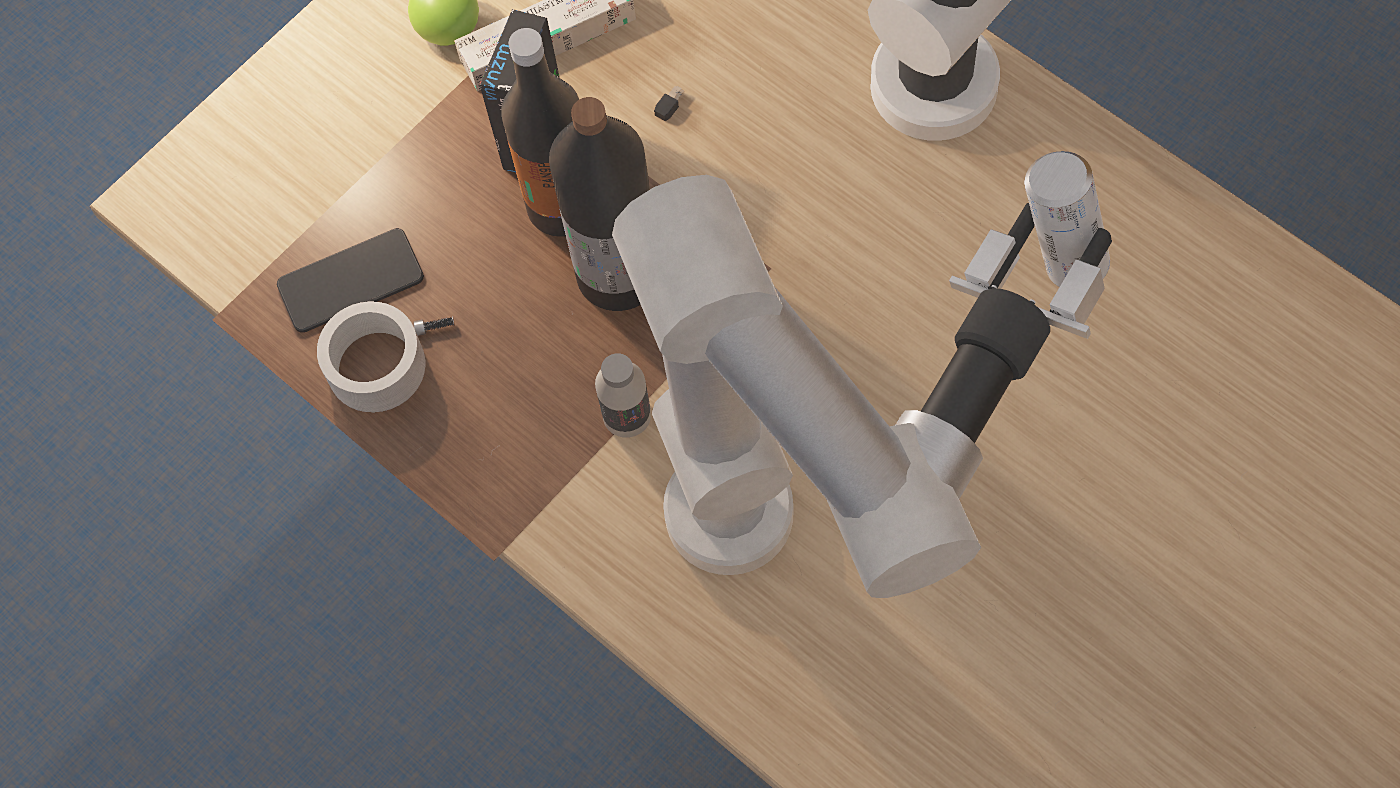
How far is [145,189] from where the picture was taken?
212.5cm

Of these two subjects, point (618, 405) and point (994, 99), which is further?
point (994, 99)

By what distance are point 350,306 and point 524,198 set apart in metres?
0.206

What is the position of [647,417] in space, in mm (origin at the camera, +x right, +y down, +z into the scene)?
(-51, 23, 1973)

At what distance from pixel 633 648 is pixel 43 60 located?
1.707 metres

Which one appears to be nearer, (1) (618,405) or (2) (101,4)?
(1) (618,405)

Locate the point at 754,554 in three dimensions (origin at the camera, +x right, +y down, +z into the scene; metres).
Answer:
(0.051, 0.151, 1.893)

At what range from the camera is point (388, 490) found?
2791mm

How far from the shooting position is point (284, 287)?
2.060 m

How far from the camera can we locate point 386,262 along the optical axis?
206.6 cm

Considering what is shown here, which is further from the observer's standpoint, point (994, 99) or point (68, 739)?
point (68, 739)

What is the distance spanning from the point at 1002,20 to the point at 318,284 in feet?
4.512

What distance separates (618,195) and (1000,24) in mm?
1374

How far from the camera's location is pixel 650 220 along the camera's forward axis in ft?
4.719

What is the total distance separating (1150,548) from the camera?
191.2 centimetres

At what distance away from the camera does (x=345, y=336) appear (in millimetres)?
2021

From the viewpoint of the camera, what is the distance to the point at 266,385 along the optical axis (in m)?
2.864
